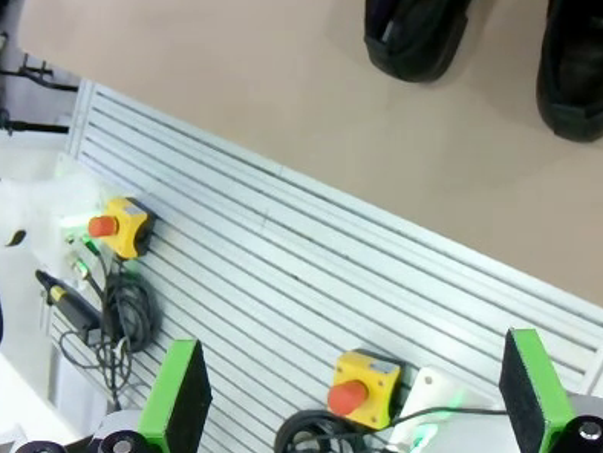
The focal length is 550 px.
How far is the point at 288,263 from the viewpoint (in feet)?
2.55

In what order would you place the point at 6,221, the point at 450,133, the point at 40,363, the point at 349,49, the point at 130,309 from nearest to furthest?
the point at 450,133, the point at 349,49, the point at 6,221, the point at 130,309, the point at 40,363

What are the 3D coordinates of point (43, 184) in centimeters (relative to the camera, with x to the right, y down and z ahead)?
(-46.4, -6.9, 92.7)

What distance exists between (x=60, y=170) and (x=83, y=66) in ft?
0.99

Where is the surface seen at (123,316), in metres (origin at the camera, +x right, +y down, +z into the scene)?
(-0.318, 0.161, 0.952)

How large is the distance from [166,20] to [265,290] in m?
0.40

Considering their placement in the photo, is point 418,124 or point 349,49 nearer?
point 418,124

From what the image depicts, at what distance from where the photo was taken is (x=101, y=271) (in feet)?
3.18

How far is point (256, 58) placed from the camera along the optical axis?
0.61 metres

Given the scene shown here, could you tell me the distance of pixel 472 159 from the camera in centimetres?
48.9

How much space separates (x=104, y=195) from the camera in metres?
0.98

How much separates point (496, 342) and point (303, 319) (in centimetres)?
27.1

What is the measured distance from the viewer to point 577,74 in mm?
392

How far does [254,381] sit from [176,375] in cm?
74.0

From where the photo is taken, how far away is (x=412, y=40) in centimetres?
43.1

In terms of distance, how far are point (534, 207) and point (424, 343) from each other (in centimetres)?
27.0

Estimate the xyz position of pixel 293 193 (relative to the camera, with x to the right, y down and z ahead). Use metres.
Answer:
(-0.012, -0.045, 0.765)

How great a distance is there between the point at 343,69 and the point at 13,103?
8.680 ft

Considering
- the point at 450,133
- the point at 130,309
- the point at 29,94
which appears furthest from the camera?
the point at 29,94

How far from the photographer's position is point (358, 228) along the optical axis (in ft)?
2.33

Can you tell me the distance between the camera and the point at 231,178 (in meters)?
0.82

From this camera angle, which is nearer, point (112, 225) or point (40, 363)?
point (112, 225)

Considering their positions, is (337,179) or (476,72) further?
(337,179)
